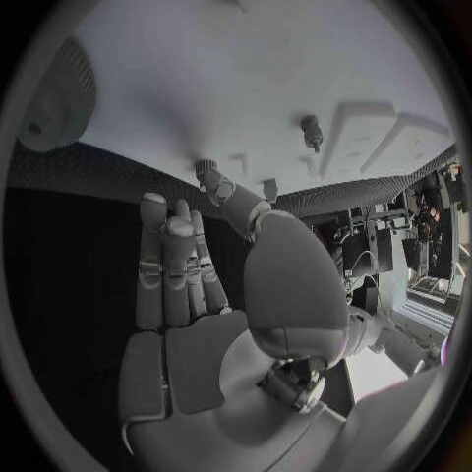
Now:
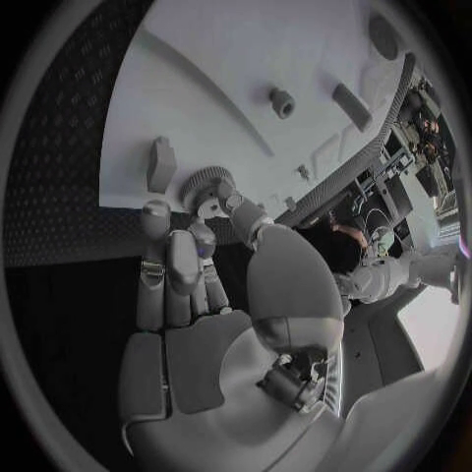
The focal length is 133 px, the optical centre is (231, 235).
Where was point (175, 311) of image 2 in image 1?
on the gripper
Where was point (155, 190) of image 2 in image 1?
moved
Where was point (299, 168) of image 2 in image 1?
[304, 120]
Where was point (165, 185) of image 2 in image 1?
moved
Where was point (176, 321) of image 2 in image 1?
on the gripper
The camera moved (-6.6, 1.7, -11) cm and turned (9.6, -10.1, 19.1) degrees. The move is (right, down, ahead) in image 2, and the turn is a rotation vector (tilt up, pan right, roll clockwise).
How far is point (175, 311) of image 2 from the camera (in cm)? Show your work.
Match in image 1: it moves with the camera, so can't triangulate
Estimated depth: about 7.8 cm
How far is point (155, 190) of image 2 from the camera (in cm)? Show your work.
Match in image 1: it moved, so can't triangulate
Estimated depth: about 7.6 cm
